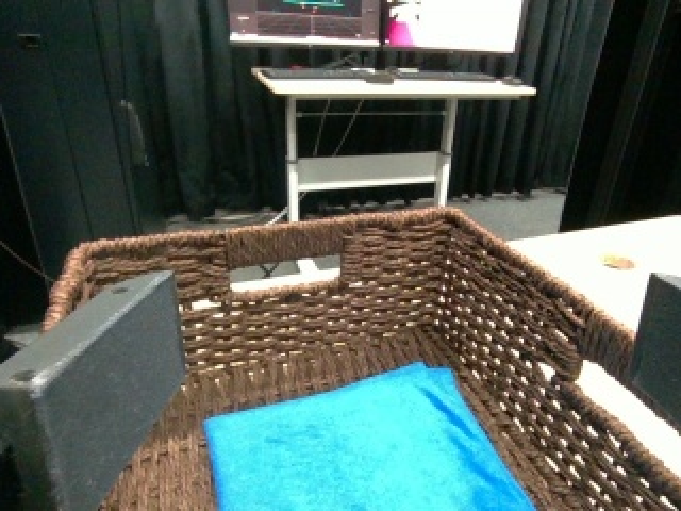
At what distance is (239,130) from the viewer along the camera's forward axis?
2197 mm

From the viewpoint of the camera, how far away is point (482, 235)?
0.318 metres

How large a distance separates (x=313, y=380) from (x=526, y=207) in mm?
2555

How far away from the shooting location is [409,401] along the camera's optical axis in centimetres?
29.4

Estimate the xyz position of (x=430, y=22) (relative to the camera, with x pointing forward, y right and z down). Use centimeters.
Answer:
(191.8, 38.2, -98.1)

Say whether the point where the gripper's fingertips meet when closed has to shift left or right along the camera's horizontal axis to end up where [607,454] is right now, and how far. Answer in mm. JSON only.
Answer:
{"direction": "right", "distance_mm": 125}

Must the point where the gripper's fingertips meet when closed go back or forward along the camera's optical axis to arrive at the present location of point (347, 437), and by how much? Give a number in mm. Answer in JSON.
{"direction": "forward", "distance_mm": 163}

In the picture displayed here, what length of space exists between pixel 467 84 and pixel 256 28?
848mm

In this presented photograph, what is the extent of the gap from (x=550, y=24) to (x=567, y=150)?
0.742 meters

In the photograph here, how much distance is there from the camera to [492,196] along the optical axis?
2766mm

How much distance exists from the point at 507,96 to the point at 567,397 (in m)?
1.729

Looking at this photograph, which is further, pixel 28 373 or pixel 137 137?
pixel 137 137

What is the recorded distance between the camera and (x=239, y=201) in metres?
2.354

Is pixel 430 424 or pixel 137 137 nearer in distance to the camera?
pixel 430 424

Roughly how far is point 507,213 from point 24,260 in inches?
86.25

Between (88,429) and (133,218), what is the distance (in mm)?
1525

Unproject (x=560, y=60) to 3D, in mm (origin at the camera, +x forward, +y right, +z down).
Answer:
(2460, 1211, -1071)

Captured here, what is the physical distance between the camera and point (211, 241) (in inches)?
11.91

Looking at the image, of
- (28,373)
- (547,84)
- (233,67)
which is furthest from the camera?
(547,84)

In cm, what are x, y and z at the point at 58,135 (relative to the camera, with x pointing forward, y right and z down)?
(130.0, -76.9, -32.9)

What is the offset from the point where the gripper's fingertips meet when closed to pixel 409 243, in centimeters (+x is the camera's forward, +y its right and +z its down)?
(24.1, 3.8, -1.6)

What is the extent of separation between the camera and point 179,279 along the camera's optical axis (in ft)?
1.014

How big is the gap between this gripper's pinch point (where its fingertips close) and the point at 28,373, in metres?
0.077

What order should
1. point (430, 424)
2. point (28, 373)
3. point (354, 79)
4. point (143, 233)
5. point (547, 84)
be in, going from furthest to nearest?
point (547, 84) → point (354, 79) → point (143, 233) → point (430, 424) → point (28, 373)

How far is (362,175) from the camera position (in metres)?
2.157

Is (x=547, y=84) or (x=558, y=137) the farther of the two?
(x=558, y=137)

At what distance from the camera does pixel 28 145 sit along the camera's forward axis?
1280 millimetres
